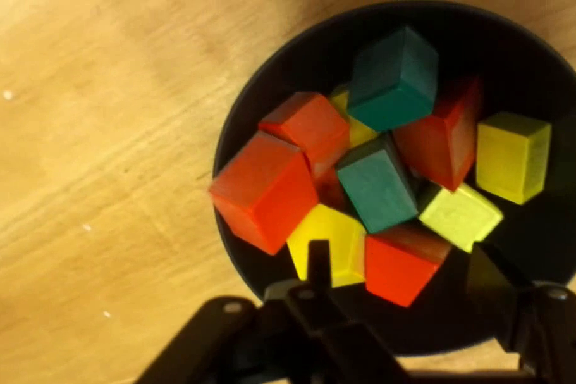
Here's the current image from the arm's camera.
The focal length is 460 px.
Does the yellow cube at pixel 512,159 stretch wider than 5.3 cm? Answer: No
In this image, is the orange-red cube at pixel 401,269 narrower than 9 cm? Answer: Yes
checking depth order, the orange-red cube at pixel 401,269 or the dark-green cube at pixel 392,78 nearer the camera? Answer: The dark-green cube
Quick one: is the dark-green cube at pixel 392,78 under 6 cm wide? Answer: Yes
